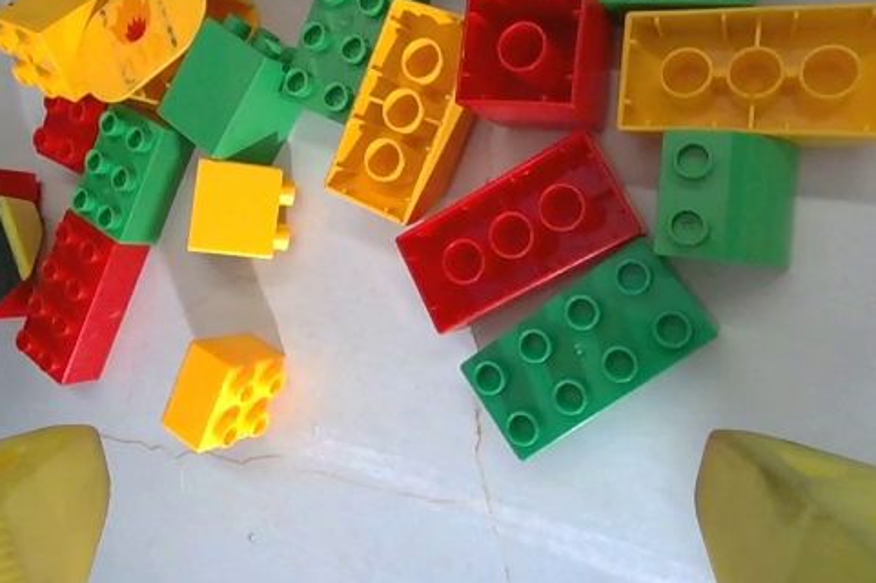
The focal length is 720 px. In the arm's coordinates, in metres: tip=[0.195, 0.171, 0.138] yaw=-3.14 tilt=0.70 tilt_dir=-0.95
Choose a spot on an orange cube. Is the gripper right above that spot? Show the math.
Orange cube: pixel (224, 388)
Spot straight below the gripper: (579, 368)
Gap right in the image: about -0.111 m
Gap up in the image: about -0.013 m
Image right, in the arm's axes = (cos(yaw), sin(yaw)) = (cos(-3.14), sin(-3.14)) = (-1.000, -0.002)
Image up, in the arm's axes = (-sin(yaw), cos(yaw)) = (0.002, -1.000)
Move = gap right * image right + gap up * image up = -0.111 * (-1.000, -0.002) + (-0.013) * (0.002, -1.000) = (0.111, 0.013) m
New position = tip + move = (0.195, 0.171) + (0.111, 0.013) = (0.306, 0.184) m
Distance to move = sqrt(0.111^2 + 0.013^2) = 0.112 m
Lined up (within 0.02 m)? 0.112 >= 0.02, so no
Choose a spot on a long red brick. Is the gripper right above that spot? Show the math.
Long red brick: pixel (81, 301)
Spot straight below the gripper: (579, 368)
Gap right in the image: about -0.191 m
Gap up in the image: about 0.012 m
Image right, in the arm's axes = (cos(yaw), sin(yaw)) = (cos(-3.14), sin(-3.14)) = (-1.000, -0.002)
Image up, in the arm's axes = (-sin(yaw), cos(yaw)) = (0.002, -1.000)
Move = gap right * image right + gap up * image up = -0.191 * (-1.000, -0.002) + 0.012 * (0.002, -1.000) = (0.191, -0.012) m
New position = tip + move = (0.195, 0.171) + (0.191, -0.012) = (0.386, 0.159) m
Distance to move = sqrt(0.191^2 + (-0.012)^2) = 0.191 m
Lined up (within 0.02 m)? 0.191 >= 0.02, so no
